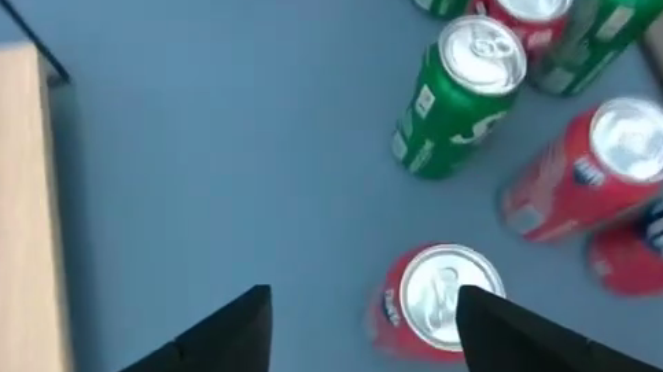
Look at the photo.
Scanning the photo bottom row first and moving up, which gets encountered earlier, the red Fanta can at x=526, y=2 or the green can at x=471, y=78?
the green can
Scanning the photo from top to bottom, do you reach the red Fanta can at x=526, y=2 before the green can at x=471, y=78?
yes
